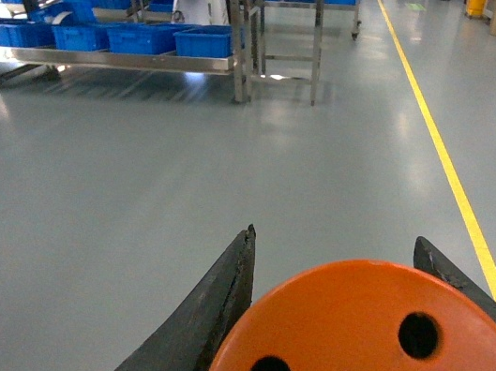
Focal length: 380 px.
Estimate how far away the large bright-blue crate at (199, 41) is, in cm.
241.8
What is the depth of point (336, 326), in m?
0.061
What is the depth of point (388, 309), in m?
0.061
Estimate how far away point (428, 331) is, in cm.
6.1
